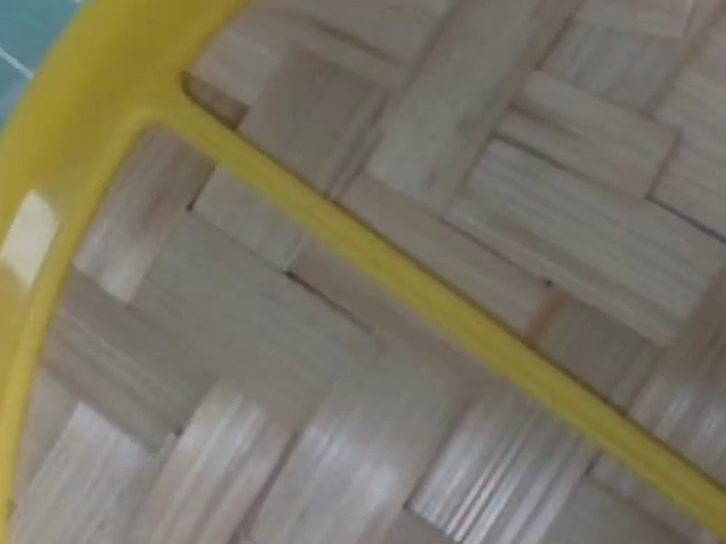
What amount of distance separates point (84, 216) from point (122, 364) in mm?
20

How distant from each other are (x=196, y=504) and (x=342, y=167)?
48 mm

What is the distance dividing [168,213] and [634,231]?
61 millimetres

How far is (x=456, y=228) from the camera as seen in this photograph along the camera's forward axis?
0.16 meters

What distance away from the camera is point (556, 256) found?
15.8 cm

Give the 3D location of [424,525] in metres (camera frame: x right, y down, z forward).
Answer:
(0.008, 0.031, 0.153)

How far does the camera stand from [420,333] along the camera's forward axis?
15.9 cm

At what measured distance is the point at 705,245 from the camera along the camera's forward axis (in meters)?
0.15

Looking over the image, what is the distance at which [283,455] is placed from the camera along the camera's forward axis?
6.30 inches

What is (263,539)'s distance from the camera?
0.521 feet

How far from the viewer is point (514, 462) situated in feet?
0.50

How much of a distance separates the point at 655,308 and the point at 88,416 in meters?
0.07

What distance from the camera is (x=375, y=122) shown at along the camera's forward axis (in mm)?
169

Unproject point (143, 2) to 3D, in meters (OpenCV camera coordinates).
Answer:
(-0.029, -0.036, 0.173)

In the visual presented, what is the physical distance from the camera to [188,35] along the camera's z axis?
17.5 centimetres

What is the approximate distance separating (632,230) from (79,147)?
73mm

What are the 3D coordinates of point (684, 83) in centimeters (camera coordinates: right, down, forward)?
(4.1, -2.4, 16.1)
